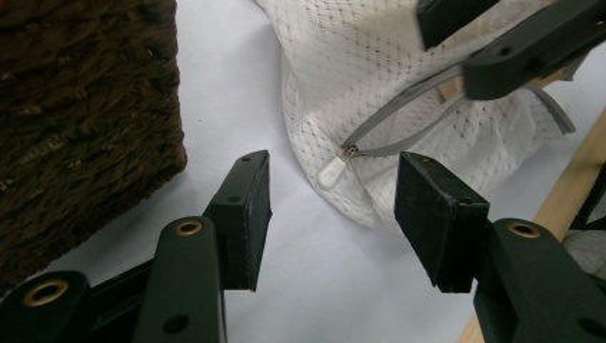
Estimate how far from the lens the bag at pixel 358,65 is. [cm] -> Approximately 16.1 centimetres.
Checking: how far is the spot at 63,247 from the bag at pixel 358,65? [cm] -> Approximately 15.4 centimetres.
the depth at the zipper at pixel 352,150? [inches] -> Approximately 7.0 inches.
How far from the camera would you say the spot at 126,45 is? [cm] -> Approximately 7.0 centimetres.
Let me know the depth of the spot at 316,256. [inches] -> Approximately 6.4 inches.
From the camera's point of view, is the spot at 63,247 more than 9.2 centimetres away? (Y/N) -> Y.
